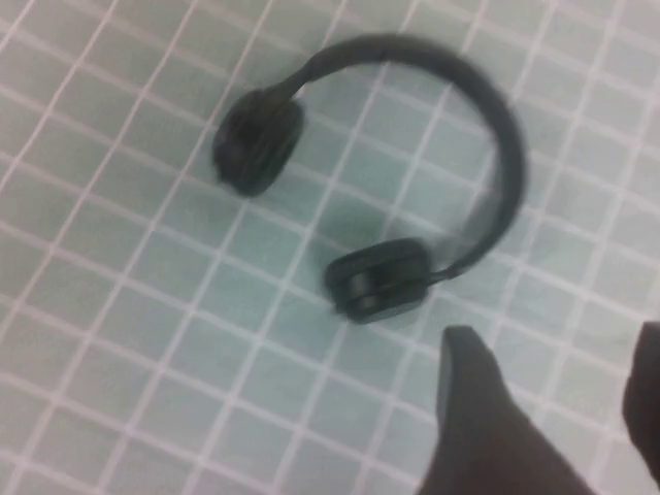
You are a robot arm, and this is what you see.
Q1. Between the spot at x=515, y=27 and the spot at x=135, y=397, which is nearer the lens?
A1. The spot at x=135, y=397.

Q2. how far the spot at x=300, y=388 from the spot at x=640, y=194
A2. 29.4 centimetres.

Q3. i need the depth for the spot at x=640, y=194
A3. 47.4 centimetres.

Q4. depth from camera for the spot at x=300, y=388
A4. 41.4 centimetres.

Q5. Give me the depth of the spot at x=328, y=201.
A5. 45.1 centimetres.

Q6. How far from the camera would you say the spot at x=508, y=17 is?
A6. 49.8 centimetres.

